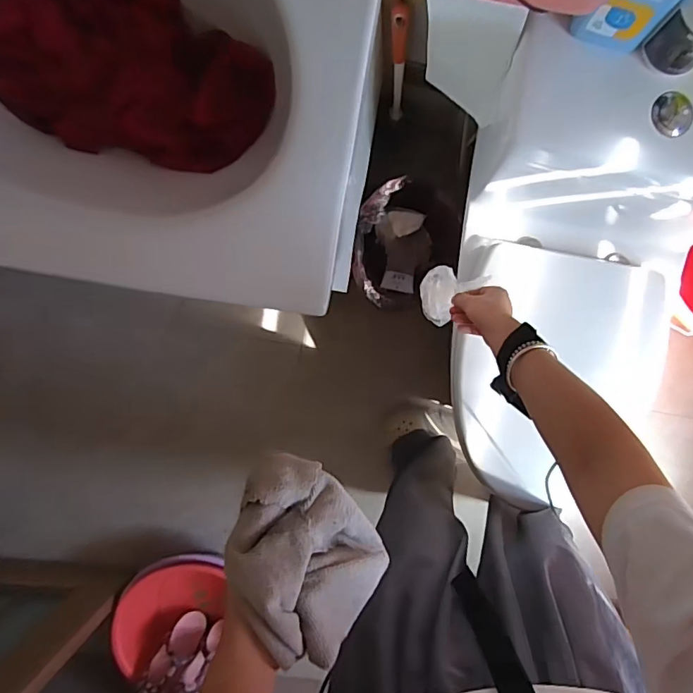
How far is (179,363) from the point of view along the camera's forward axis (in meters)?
1.648

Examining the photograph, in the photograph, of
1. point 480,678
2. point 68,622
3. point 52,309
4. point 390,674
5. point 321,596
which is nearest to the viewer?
point 321,596

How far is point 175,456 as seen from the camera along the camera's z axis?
1712 millimetres

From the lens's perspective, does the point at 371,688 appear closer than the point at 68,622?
Yes

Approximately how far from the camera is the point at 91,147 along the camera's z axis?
0.601 m

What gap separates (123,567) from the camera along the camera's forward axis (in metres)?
1.359

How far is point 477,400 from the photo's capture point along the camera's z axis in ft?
2.783

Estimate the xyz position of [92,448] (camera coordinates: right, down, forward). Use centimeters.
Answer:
(-72.7, 30.5, 162.6)

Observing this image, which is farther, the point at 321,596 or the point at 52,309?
the point at 52,309

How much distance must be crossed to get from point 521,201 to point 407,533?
606mm

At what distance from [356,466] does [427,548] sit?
673 mm

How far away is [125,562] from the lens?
4.553ft

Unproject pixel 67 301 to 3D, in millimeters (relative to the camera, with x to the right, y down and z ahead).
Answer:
(-714, -116, 1466)

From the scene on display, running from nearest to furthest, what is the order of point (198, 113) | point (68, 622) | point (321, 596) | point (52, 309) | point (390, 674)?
point (321, 596)
point (390, 674)
point (198, 113)
point (68, 622)
point (52, 309)

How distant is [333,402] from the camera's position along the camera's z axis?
1.357 metres

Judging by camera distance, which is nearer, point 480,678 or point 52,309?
point 480,678

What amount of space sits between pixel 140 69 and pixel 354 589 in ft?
1.875

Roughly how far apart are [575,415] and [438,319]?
1.084ft

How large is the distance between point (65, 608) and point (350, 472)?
69.1 centimetres

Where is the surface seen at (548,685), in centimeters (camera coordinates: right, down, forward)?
(19.5, 32.4, 44.6)

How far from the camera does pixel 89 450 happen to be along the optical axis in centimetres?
162.5

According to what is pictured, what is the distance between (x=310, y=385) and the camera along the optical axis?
1.352m

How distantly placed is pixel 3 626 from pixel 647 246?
1.509m
